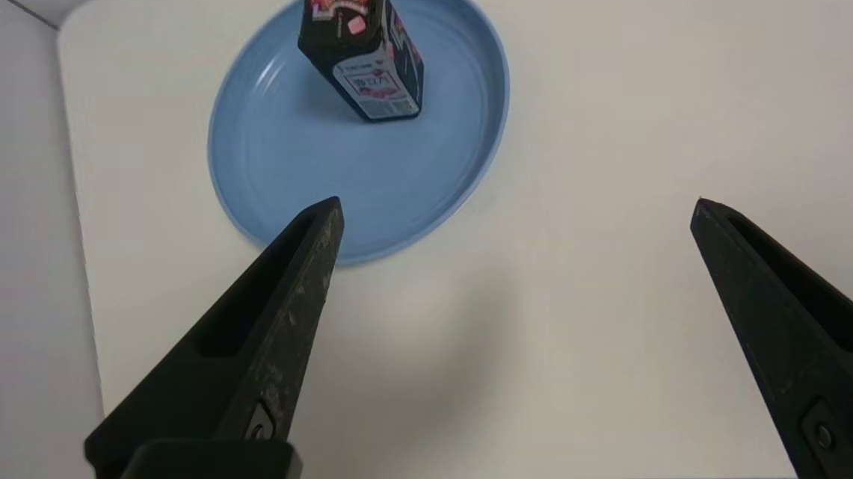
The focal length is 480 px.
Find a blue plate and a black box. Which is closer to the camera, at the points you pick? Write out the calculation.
Blue plate: pixel (297, 153), depth ≈ 31.8 cm
Black box: pixel (356, 45), depth ≈ 23.4 cm
Comparison: 23.4 < 31.8
Answer: black box
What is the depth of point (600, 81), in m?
0.290
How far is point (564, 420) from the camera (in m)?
0.245
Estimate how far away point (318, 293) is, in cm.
10.5
